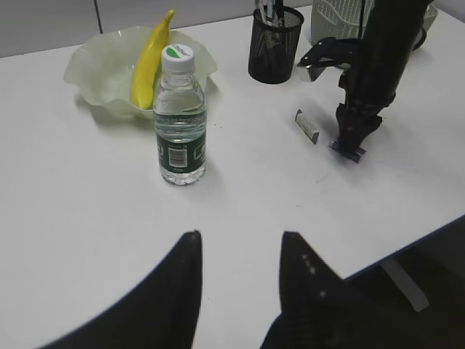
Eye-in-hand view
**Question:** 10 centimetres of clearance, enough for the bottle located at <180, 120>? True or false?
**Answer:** true

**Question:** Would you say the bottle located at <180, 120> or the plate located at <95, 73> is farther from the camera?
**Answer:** the plate

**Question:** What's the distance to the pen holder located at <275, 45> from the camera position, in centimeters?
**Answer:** 56.8 centimetres

